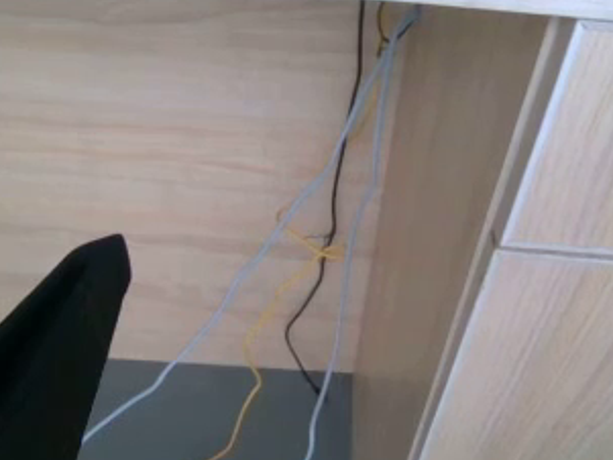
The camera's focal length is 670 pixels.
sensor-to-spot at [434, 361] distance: 0.435 m
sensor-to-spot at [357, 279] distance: 1.119 m
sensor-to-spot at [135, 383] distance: 1.282 m
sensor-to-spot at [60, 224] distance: 1.102 m
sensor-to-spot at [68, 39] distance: 0.890 m
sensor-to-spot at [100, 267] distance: 0.121 m
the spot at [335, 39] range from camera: 0.851 m
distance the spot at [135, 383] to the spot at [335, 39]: 0.758 m
